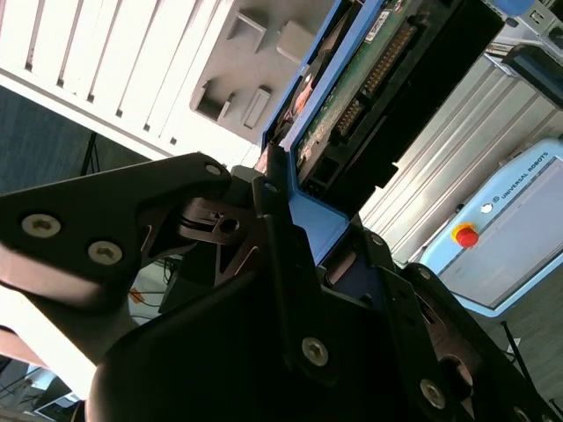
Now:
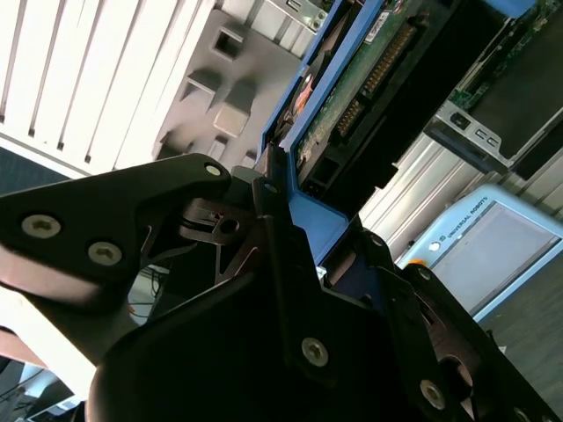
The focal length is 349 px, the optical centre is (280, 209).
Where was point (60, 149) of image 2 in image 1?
[90, 101]
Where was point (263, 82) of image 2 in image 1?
[313, 23]
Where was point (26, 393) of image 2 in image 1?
[33, 385]
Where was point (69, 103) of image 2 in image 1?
[102, 49]
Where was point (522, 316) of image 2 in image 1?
[538, 307]
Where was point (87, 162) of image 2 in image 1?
[118, 116]
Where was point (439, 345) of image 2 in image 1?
on the gripper
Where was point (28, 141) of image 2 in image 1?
[57, 92]
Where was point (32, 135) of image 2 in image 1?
[60, 86]
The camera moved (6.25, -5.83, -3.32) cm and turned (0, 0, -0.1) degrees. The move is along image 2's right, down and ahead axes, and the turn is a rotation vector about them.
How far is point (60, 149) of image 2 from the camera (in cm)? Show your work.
Match in image 1: (90, 101)
Lens distortion: small
With the camera's turn undone = (90, 101) rotated by (0, 0, 0.1) degrees = (90, 101)
Shift in y = 101 - 149 = -48 px
Pixels from centre = 101 - 209 = -108 px
Depth = (focal length * move down - pixels from centre * move ahead) / shift = (349 * (-5.83) - (-108) * (-3.32)) / (-48) = (-2034.67 - 358.56) / (-48) = -2393.23 / (-48) = 49.9 cm
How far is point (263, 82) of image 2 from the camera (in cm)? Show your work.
Match in image 1: (313, 23)
Lens distortion: small
With the camera's turn undone = (313, 23) rotated by (0, 0, 0.1) degrees = (313, 23)
Shift in y = 23 - 82 = -59 px
Pixels from centre = 23 - 209 = -186 px
Depth = (focal length * move down - pixels from centre * move ahead) / shift = (349 * (-5.83) - (-186) * (-3.32)) / (-59) = (-2034.67 - 617.52) / (-59) = -2652.19 / (-59) = 45.0 cm
